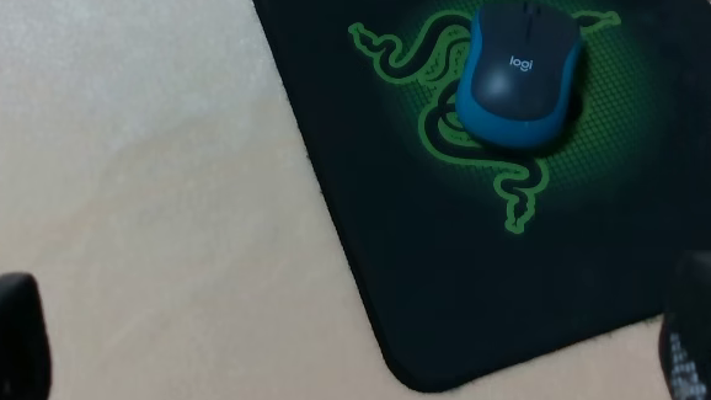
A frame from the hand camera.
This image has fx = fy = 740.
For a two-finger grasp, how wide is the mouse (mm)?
52
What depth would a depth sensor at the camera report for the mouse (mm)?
377
